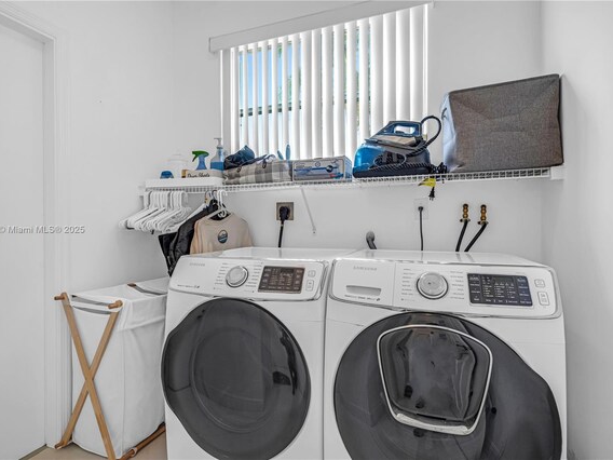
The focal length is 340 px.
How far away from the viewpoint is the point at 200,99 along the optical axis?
2.35 meters

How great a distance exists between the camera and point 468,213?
1.78 m

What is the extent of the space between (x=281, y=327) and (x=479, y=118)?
1154mm

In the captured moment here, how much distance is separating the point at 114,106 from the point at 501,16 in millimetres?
2125

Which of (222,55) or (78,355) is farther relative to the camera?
(222,55)

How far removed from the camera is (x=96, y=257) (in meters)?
1.83

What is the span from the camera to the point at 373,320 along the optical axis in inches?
43.9

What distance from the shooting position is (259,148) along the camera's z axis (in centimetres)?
226

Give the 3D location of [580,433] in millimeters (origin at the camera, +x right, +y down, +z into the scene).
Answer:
(1001, 747, 1291)

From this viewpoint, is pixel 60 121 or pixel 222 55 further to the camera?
pixel 222 55

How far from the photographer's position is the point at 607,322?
41.2 inches

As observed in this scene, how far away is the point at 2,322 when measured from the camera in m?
1.51

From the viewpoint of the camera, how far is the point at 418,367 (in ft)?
3.44

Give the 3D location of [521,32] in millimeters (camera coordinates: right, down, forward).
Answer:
(1041, -956, 1694)

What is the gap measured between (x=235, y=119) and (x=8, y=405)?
6.53 ft

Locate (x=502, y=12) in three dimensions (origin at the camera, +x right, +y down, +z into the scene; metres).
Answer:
(0.96, -1.08, 1.72)

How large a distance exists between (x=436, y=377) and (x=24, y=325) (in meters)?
1.85

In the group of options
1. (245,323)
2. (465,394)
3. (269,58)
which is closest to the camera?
(465,394)

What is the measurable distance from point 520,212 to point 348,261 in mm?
1015

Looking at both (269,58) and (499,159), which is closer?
(499,159)

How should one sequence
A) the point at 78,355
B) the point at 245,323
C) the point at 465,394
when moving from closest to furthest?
1. the point at 465,394
2. the point at 245,323
3. the point at 78,355

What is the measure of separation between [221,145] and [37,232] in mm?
1125

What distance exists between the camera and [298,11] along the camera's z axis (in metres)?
2.08
